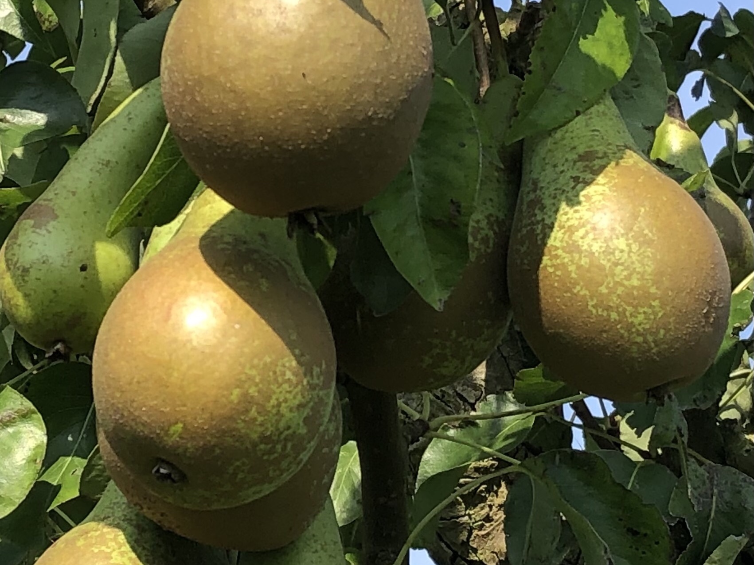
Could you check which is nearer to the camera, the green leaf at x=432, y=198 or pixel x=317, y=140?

pixel x=317, y=140

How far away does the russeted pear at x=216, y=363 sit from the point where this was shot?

16.5 inches

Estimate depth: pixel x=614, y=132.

21.7 inches

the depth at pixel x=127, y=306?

17.2 inches

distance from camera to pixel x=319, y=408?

17.2 inches

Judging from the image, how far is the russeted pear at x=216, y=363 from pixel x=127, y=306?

1.3 inches

